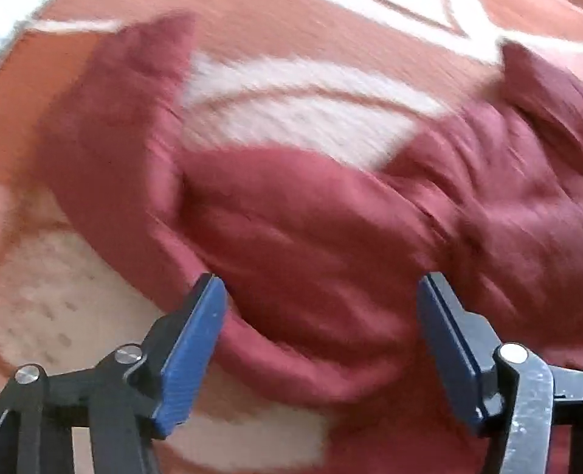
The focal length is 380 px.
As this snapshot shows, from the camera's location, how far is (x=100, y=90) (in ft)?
0.79

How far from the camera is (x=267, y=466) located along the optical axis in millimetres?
193

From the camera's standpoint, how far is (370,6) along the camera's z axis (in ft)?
1.20

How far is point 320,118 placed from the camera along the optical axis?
29.8 cm

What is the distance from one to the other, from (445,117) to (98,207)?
258mm

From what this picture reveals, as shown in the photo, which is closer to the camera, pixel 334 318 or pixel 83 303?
pixel 334 318

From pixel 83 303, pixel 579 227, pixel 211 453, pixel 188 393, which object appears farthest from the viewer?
pixel 83 303

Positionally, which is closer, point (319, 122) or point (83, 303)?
point (83, 303)

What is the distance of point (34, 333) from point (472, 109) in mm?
379

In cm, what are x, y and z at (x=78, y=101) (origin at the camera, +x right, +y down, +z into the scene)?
(-17.7, -10.2, 25.6)

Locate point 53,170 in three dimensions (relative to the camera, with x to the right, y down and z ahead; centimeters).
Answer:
(-18.7, -4.4, 24.7)

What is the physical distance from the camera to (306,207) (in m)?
0.20

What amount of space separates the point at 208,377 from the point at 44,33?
43.2cm

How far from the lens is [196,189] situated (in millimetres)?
224

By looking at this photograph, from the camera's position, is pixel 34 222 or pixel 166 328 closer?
pixel 166 328

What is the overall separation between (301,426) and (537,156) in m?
0.26

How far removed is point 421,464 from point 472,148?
0.21 m

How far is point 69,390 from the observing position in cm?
7.1

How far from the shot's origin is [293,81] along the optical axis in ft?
1.02

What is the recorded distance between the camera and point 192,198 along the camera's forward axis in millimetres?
223

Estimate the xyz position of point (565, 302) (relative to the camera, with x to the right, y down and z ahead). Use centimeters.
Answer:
(14.7, 4.2, 16.3)

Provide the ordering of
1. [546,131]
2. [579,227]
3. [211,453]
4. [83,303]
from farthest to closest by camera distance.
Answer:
[546,131], [83,303], [211,453], [579,227]

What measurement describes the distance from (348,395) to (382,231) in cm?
8.6
